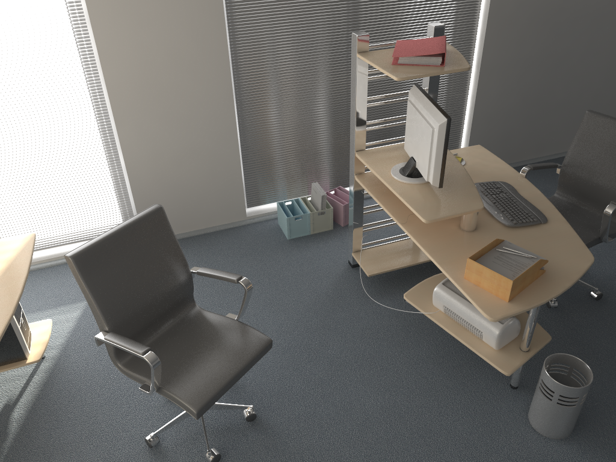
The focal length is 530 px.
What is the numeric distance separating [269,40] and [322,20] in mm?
401

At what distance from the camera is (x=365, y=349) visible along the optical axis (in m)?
3.08

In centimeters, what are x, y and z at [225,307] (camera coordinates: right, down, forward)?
(-53, 49, 341)

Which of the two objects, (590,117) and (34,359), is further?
(590,117)

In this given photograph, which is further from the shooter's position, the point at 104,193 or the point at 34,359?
the point at 104,193

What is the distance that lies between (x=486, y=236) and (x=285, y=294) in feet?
4.51

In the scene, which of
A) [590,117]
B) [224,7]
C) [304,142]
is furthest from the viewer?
[304,142]

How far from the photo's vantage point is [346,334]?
10.4 feet

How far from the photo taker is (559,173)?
134 inches

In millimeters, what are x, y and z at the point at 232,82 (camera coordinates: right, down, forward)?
(-532, -1045, 3759)

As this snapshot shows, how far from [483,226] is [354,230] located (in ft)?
3.17

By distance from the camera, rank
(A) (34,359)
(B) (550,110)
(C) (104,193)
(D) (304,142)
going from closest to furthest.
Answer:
1. (A) (34,359)
2. (C) (104,193)
3. (D) (304,142)
4. (B) (550,110)

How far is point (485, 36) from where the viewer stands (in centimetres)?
411

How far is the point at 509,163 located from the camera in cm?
489

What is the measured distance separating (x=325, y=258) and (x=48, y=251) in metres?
2.03

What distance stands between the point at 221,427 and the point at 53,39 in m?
2.45

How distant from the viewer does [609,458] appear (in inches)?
97.1

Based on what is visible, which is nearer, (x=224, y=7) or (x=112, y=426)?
(x=112, y=426)

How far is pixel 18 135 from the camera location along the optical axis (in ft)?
11.1

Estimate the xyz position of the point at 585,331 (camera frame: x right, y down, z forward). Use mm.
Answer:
(1631, 593, 3140)

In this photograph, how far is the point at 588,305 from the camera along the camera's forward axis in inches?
131

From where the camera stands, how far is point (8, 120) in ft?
10.9

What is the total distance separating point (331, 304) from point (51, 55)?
7.50 ft
